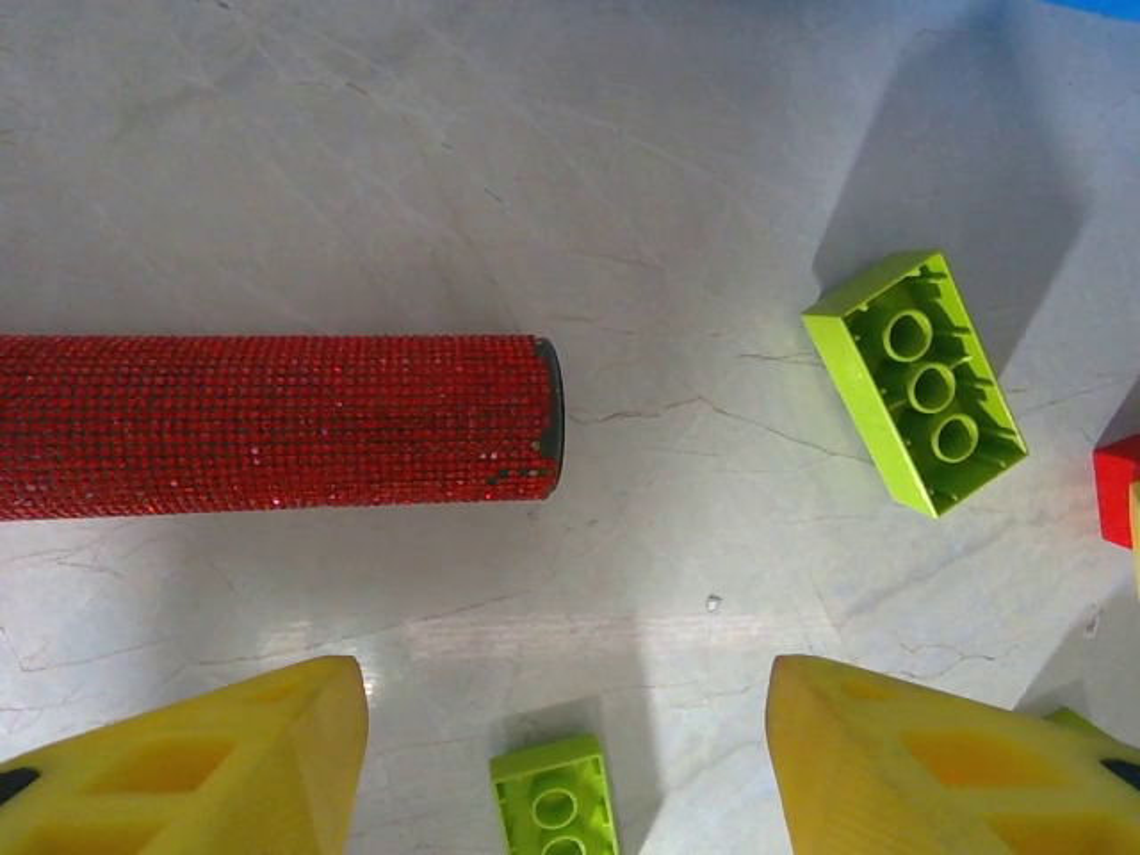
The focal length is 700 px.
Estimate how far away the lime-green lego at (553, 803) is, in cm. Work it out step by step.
Actual size ≈ 3.1 cm
Edges: (499, 814), (609, 792)
Size in the image = √((609 − 499)² + (814 − 792)²) = 112 px
Depth = focal length × actual size ÷ size in the image = 700 × 3.1 ÷ 112 = 19.4 cm
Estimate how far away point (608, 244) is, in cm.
17.9
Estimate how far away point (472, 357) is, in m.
0.149
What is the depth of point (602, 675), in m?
0.203
